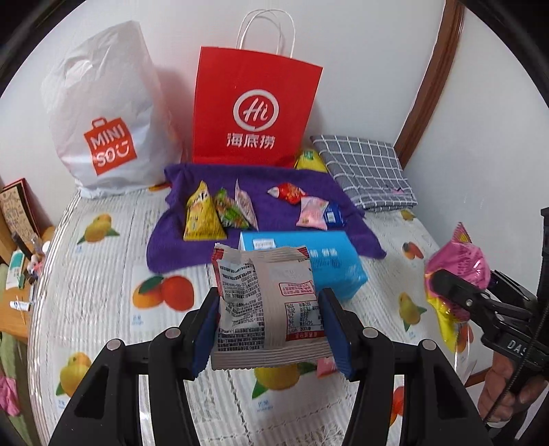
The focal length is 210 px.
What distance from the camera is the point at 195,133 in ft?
1.112

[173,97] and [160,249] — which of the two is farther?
[173,97]

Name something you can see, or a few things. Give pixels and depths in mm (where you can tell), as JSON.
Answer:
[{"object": "red paper bag", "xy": [254, 113], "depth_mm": 340}, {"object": "fruit-print table", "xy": [103, 274], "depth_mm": 225}, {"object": "white plastic bag", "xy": [103, 113]}]

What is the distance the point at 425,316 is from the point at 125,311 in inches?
18.53

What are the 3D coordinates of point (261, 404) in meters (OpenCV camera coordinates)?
(-0.009, 0.173, 0.170)

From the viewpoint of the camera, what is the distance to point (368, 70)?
0.395m

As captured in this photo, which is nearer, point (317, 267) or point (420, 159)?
point (317, 267)

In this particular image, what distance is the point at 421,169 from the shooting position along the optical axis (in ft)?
1.934

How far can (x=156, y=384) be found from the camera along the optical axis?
0.048m

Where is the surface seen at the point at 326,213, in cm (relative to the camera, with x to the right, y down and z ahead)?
(10.7, -4.9, 39.1)

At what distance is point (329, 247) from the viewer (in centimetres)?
26.8

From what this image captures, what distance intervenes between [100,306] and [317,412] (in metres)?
0.290

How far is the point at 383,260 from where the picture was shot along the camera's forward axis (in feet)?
1.191

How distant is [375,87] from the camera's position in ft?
1.454

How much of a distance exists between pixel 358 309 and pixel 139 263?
321 mm

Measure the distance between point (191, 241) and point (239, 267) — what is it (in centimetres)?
16.2

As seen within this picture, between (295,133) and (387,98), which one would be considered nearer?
(295,133)

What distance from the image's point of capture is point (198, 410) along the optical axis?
151mm
